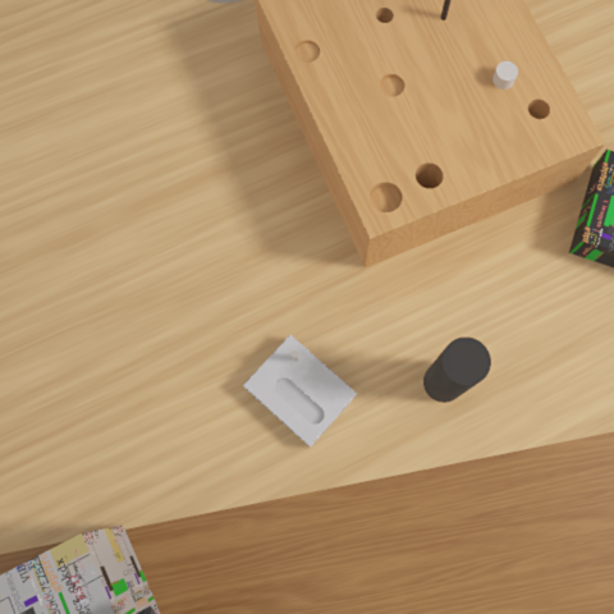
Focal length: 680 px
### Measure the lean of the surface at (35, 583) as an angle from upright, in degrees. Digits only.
90

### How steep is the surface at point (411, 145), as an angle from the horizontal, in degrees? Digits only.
0

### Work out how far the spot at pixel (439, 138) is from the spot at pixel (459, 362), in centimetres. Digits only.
16

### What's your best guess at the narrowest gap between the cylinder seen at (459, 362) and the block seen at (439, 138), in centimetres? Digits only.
8

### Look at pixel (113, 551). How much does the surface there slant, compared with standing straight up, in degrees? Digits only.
0

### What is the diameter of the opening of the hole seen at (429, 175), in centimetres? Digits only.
2

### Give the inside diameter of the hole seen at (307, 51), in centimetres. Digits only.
2

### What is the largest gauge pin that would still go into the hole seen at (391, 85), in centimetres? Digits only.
2

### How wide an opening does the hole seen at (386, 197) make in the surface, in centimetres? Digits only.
2

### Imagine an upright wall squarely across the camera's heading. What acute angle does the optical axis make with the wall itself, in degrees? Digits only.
15

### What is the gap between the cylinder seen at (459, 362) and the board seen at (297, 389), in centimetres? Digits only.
5

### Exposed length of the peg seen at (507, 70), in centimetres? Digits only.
1

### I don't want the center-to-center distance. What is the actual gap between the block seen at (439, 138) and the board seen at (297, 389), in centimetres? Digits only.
7

